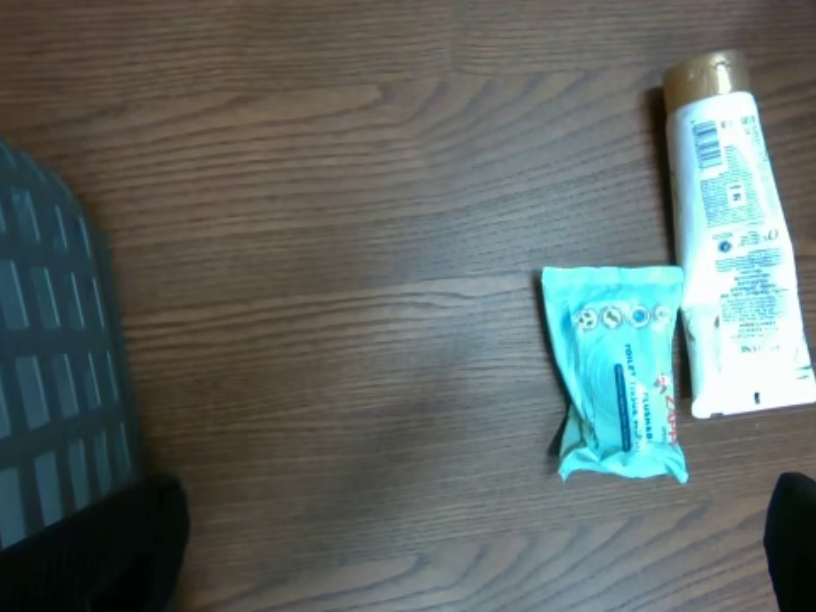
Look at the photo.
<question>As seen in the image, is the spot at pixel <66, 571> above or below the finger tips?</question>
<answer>Below</answer>
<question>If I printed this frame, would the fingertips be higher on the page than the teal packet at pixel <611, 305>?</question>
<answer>No</answer>
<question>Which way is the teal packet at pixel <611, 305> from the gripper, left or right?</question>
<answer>Right</answer>
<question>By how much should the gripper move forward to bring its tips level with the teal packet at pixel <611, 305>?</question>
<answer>~22.1 cm</answer>
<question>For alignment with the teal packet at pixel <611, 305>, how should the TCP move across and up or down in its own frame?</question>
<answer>Right: 8.3 cm, down: 6.9 cm</answer>
